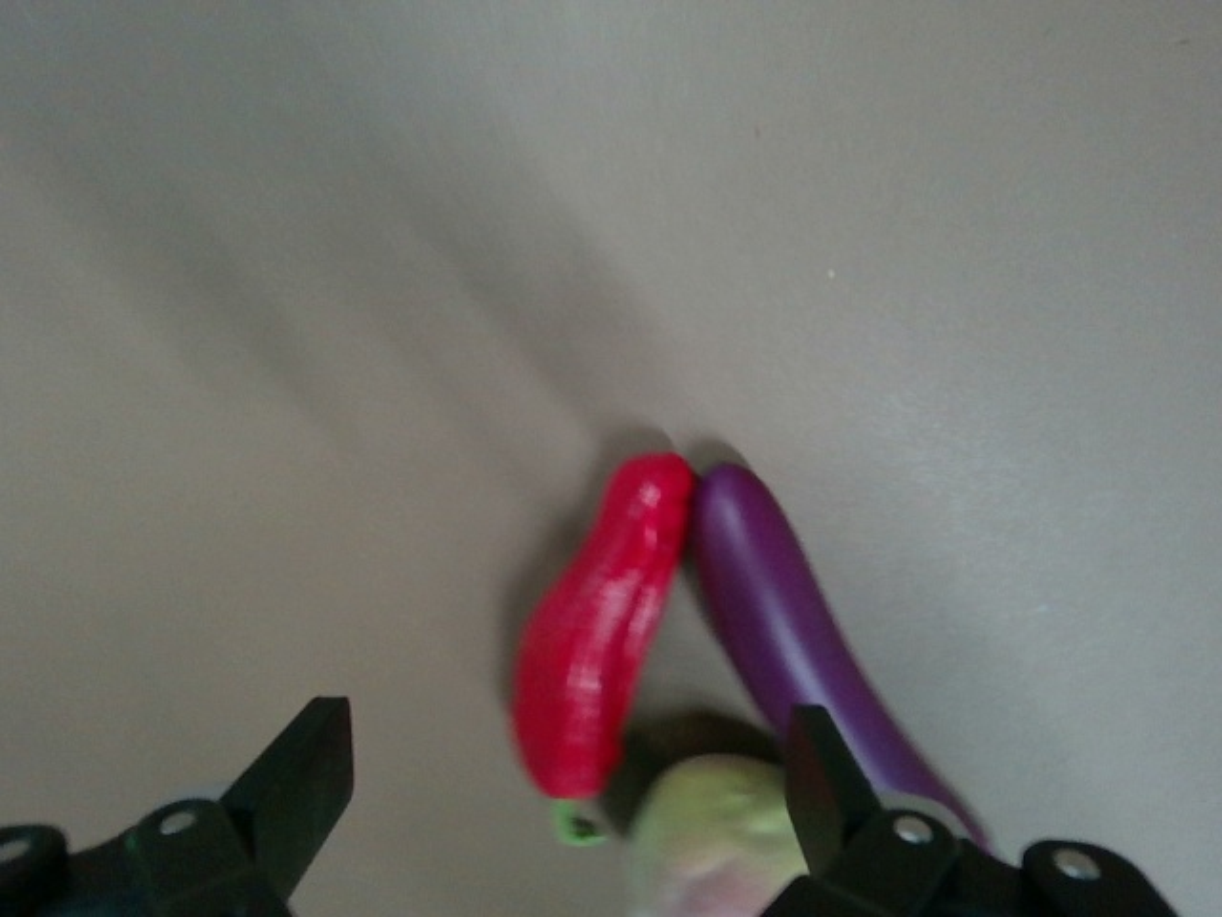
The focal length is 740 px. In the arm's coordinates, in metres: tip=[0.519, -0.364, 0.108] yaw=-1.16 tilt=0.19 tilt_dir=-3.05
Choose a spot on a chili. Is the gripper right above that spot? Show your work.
Chili: pixel (600, 614)
Where the gripper would land: (600, 587)
Offset right in the image ≈ -0.001 m
Offset up in the image ≈ -0.009 m
Image right, in the arm's axes = (cos(yaw), sin(yaw)) = (cos(-1.16), sin(-1.16)) = (0.399, -0.917)
Image up, in the arm's axes = (-sin(yaw), cos(yaw)) = (0.917, 0.399)
Move = offset right × image right + offset up × image up = -0.001 × (0.399, -0.917) + (-0.009) × (0.917, 0.399) = (-0.009, -0.003) m
Target = tip + move = (0.519, -0.364) + (-0.009, -0.003) = (0.510, -0.367) m
Distance to move = √((-0.009)² + (-0.003)²) = 0.009 m
Lined up (within 0.02 m)? 0.009 < 0.02, so yes
